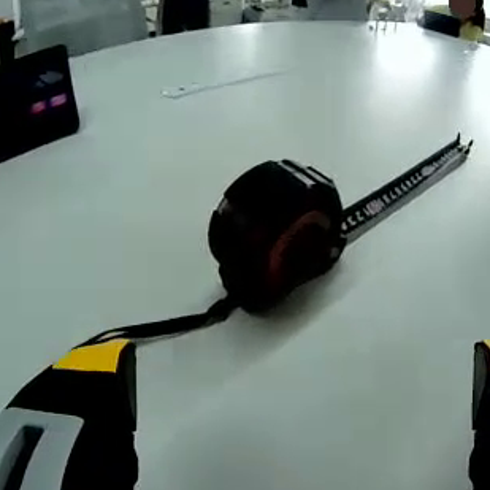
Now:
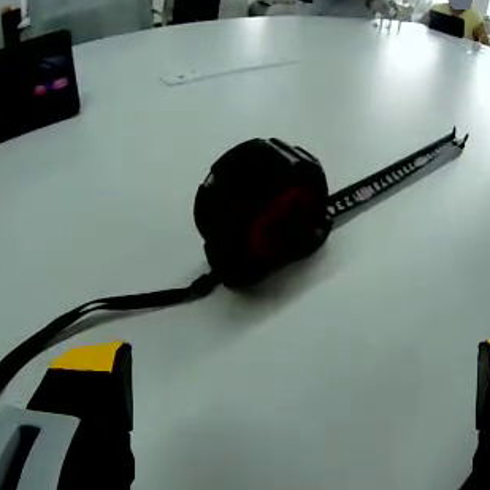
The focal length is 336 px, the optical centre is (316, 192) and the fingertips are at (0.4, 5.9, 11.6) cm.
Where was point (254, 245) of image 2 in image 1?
[272, 269]
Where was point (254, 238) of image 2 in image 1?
[272, 263]
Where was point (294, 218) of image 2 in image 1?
[309, 239]
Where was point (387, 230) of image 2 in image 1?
[397, 242]
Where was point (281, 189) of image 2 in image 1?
[298, 213]
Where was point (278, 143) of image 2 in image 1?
[291, 165]
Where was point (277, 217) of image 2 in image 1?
[294, 241]
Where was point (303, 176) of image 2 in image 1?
[319, 199]
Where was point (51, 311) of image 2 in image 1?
[69, 342]
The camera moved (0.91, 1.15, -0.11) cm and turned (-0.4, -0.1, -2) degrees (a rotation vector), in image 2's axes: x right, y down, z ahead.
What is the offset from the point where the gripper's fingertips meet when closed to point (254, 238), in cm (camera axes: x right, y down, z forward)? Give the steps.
Match in image 1: (272, 263)
Lens distortion: small
Corrected for the turn = (272, 263) rotated by (0.4, 0.1, 2) degrees = (270, 259)
Parallax in y = 259 - 238 = 21 px
Pixels from centre = 259 - 192 = 67 px
Depth = (focal length · move down - pixels from centre · move ahead) / parallax = (336 · 1.15 - 67 · (-0.11)) / 21 = (386.4 - (-7.37)) / 21 = 393.77 / 21 = 18.8 cm
Right of the camera = (x - centre x) · depth / focal length = (254 - 316) · 18.8 / 336 = -3.5 cm
Down from the camera = (y - centre y) · depth / focal length = (238 - 192) · 18.8 / 336 = 2.6 cm
From the fingertips = (right, down, depth) - fingertips = (-3.5, 2.6, 18.8) - (0.4, 5.9, 11.6) = (-3.9, -3.3, 7.2) cm
If I closed now, would that point be between the fingertips? no
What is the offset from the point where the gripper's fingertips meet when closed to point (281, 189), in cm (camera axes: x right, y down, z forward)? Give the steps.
Match in image 1: (298, 213)
Lens distortion: small
Corrected for the turn = (298, 213) rotated by (0.4, 0.1, 2) degrees = (298, 210)
Parallax in y = 210 - 189 = 21 px
Pixels from centre = 210 - 192 = 18 px
Depth = (focal length · move down - pixels from centre · move ahead) / parallax = (336 · 1.15 - 18 · (-0.11)) / 21 = (386.4 - (-1.98)) / 21 = 388.38 / 21 = 18.5 cm
Right of the camera = (x - centre x) · depth / focal length = (281 - 316) · 18.5 / 336 = -1.9 cm
Down from the camera = (y - centre y) · depth / focal length = (189 - 192) · 18.5 / 336 = -0.2 cm
From the fingertips = (right, down, depth) - fingertips = (-1.9, -0.2, 18.5) - (0.4, 5.9, 11.6) = (-2.3, -6.1, 6.9) cm
If I closed now, would that point be between the fingertips? no
